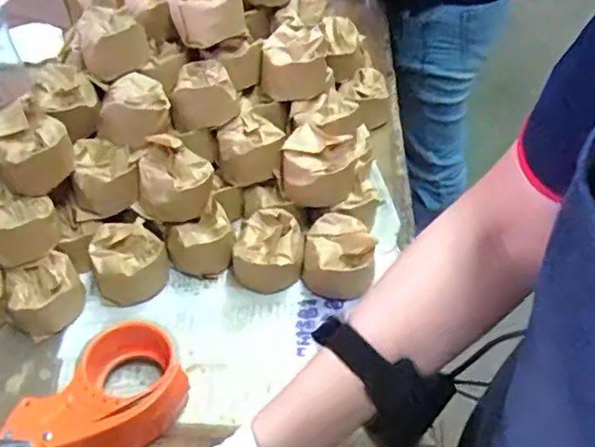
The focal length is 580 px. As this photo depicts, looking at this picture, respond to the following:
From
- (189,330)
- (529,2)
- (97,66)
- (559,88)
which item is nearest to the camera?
(559,88)

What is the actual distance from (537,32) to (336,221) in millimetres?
842

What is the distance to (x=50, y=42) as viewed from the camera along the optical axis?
103.8 centimetres

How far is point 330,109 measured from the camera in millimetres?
693

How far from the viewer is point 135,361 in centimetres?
55.8

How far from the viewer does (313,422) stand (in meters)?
0.38

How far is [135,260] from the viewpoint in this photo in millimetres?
597

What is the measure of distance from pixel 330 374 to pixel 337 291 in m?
0.23

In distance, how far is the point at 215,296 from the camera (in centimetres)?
61.6

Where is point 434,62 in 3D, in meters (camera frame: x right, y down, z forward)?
(0.268, -0.315, 1.163)

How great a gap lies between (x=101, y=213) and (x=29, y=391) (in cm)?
19.5

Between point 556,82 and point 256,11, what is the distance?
0.51 meters

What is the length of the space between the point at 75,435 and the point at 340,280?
0.29 meters

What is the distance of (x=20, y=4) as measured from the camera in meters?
1.04

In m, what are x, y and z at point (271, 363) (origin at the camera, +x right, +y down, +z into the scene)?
(-0.026, 0.135, 0.564)

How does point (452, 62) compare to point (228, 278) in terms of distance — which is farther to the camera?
point (452, 62)

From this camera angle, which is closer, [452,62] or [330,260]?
[330,260]

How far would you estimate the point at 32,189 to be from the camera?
0.59 metres

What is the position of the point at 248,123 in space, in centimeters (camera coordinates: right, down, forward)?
(-5.7, -11.5, 67.1)

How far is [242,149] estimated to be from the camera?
641 millimetres

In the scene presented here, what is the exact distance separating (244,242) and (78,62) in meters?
0.30

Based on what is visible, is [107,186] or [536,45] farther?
[536,45]

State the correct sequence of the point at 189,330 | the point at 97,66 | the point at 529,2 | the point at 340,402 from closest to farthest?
the point at 340,402
the point at 189,330
the point at 97,66
the point at 529,2
